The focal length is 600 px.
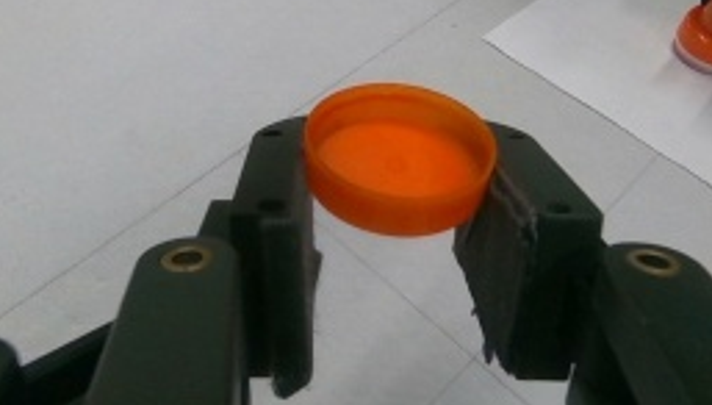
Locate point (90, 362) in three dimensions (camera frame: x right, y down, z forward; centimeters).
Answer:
(-3.2, 1.9, 7.1)

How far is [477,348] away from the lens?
151mm

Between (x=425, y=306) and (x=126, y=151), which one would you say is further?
(x=126, y=151)

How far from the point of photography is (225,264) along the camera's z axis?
0.072 m

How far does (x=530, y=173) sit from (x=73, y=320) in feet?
0.398

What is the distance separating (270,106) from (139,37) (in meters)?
0.058

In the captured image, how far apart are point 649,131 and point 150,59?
16.7cm

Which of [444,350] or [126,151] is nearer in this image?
[444,350]

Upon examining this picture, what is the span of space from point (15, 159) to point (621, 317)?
0.579 feet

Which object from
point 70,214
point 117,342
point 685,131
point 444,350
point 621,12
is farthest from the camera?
point 621,12

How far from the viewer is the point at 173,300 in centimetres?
6.6

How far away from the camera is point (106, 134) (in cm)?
18.7

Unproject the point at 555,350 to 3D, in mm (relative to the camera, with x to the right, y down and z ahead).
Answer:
(28, 21, 85)

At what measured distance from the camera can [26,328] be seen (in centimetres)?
14.9

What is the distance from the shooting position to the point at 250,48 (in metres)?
0.212

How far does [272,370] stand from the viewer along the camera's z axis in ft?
0.274

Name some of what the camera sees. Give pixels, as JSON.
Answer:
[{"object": "orange lid", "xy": [397, 159]}]

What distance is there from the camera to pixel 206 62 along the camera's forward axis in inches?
8.16
